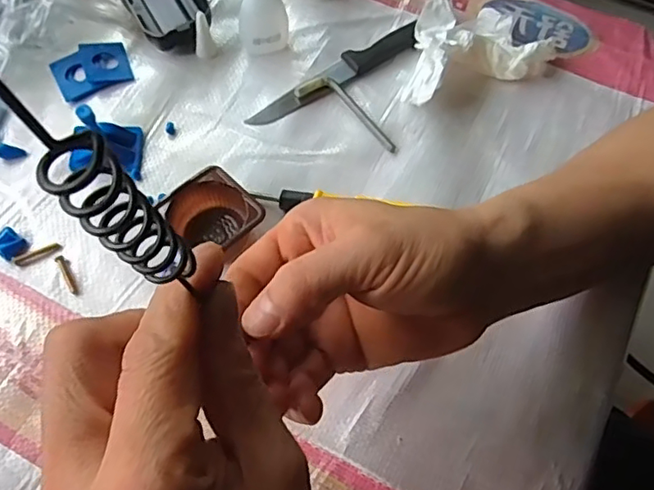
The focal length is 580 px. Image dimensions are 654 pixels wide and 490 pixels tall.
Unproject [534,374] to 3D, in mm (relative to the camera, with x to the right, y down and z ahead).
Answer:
(113, 71, 317)

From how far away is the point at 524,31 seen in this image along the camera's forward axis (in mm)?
452

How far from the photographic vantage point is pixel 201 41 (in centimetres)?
42.0

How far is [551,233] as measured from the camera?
0.263m

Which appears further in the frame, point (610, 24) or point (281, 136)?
point (610, 24)

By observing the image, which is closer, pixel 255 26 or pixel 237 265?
pixel 237 265

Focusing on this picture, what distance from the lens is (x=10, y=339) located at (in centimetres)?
32.3

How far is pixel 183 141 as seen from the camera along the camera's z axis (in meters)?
0.394

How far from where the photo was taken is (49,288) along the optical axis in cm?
33.9

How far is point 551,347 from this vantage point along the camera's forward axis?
32.2cm

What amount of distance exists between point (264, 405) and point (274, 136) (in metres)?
0.255

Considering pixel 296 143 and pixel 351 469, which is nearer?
pixel 351 469

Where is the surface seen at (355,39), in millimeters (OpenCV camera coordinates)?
(21, -156, 440)

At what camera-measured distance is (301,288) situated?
21.6 cm

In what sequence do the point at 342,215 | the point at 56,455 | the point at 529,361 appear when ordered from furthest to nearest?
the point at 529,361 → the point at 342,215 → the point at 56,455

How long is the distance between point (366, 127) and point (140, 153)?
0.505 ft

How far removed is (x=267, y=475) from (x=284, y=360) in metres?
0.088

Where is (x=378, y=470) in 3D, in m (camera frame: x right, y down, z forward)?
(0.026, 0.114, 0.293)

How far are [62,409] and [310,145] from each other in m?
0.275

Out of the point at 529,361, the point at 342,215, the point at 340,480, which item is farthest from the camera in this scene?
the point at 529,361

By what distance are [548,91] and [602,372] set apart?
0.691ft

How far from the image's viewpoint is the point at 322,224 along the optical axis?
0.250 m

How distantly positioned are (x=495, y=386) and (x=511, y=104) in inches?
8.35
